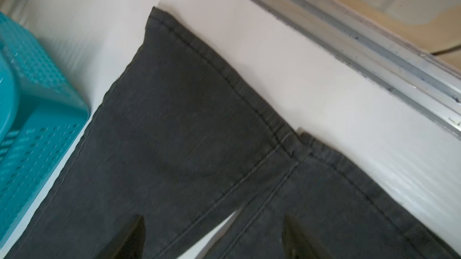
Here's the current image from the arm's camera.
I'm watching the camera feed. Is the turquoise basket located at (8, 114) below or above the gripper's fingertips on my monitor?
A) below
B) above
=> B
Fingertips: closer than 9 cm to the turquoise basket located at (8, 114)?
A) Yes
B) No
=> B
